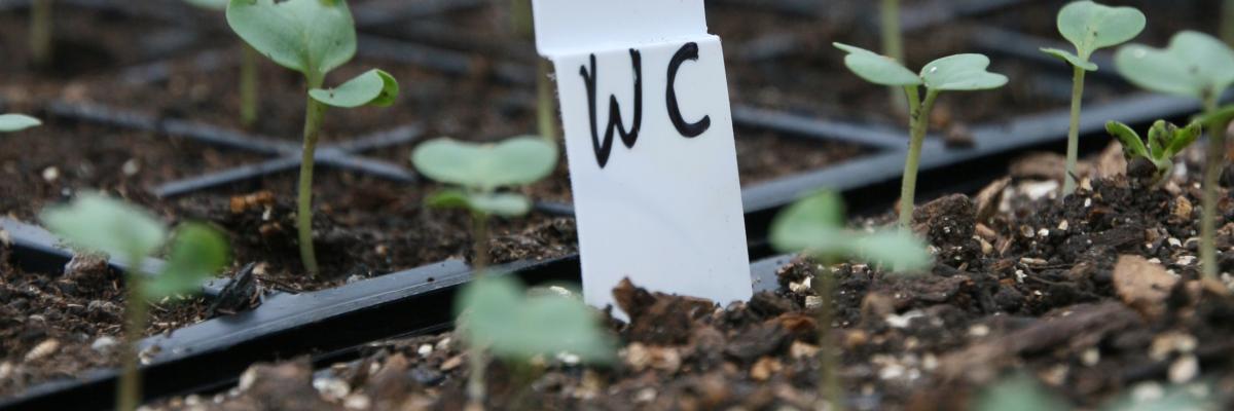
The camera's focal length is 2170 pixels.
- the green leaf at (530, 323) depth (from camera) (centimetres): 21.0
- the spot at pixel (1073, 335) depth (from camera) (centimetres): 22.9
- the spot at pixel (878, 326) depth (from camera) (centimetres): 24.2
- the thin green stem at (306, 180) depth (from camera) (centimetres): 28.4
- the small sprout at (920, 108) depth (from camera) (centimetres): 26.3
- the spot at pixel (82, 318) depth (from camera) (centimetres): 26.6
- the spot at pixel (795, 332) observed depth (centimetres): 24.4
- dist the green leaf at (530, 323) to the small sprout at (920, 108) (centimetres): 7.4
